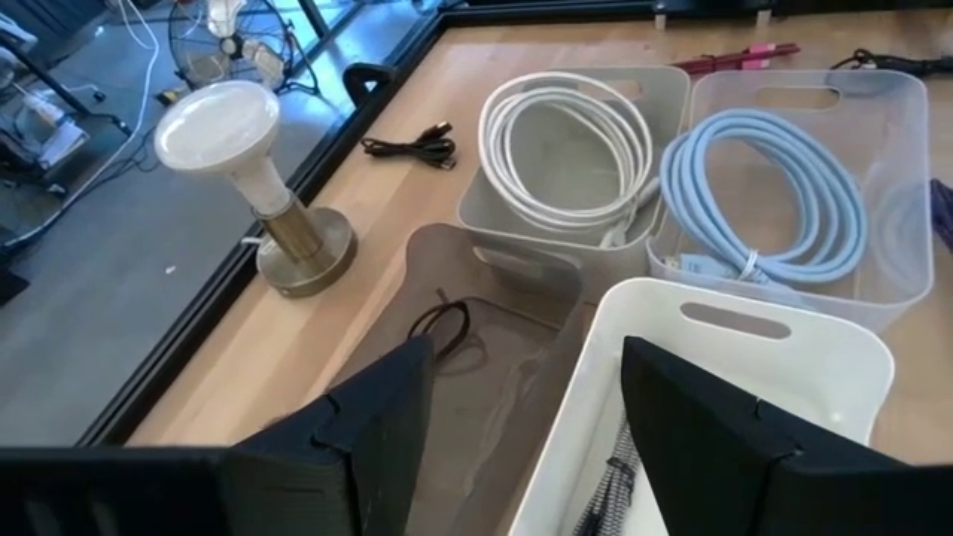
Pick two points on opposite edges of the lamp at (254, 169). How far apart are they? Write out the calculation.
Real span ≈ 18.7 cm
Endpoints: (189, 96), (343, 270)
Span in the image = √((343 − 189)² + (270 − 96)²) = 232 px
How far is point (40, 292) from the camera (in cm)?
213.5
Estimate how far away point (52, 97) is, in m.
2.875
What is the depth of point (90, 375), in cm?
173.4
